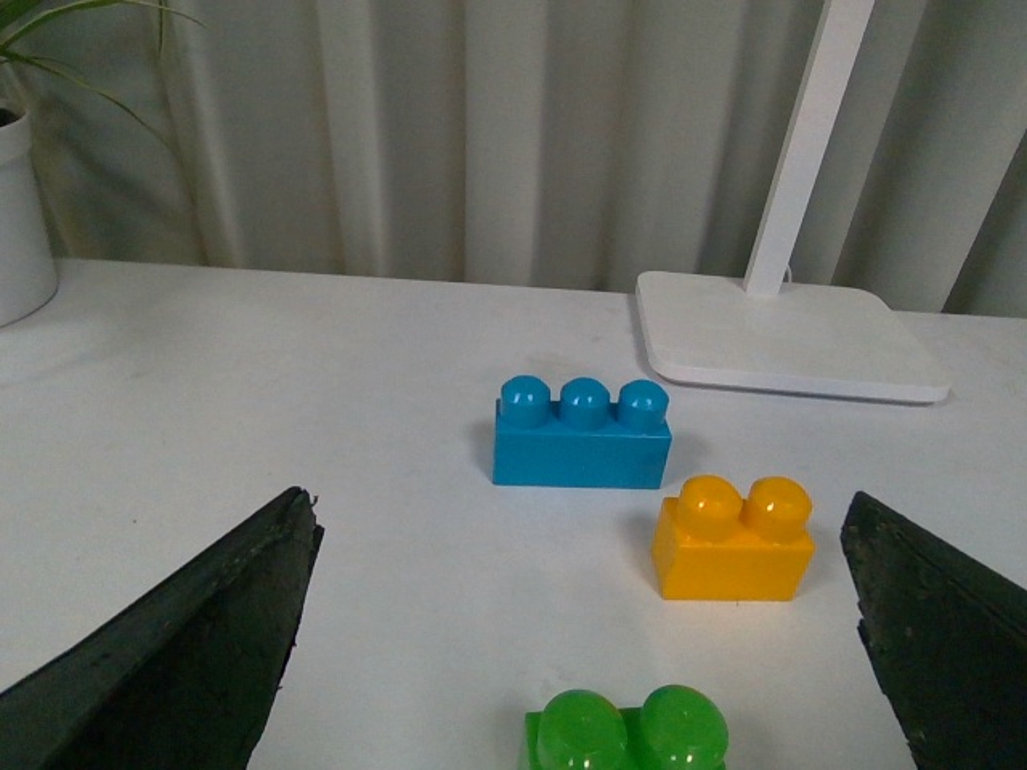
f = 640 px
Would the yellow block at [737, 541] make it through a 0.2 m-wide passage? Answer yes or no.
Yes
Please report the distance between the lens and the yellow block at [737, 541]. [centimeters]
28.4 cm
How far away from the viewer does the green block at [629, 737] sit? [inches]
8.1 in
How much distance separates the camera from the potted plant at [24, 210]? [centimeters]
46.8 cm
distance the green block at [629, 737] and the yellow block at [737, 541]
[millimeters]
110 mm
